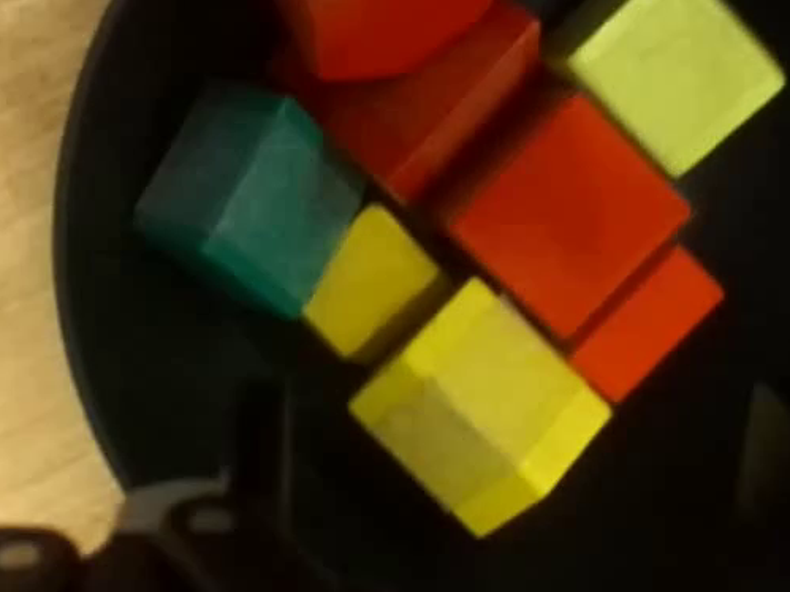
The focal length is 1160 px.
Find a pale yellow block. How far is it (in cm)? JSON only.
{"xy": [675, 65], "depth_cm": 21.6}
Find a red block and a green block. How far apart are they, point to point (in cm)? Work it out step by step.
Red block: at (575, 212), depth: about 22.5 cm
Green block: at (254, 197), depth: about 21.6 cm
Offset in the image plane: about 6.2 cm
Depth offset = 22.5 - 21.6 = 0.9 cm
Total distance = sqrt(offset in the image plane^2 + depth offset^2) = sqrt(6.2^2 + 0.9^2) = 6.3 cm
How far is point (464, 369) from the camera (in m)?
0.233
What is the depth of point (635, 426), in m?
0.258
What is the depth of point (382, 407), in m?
0.242
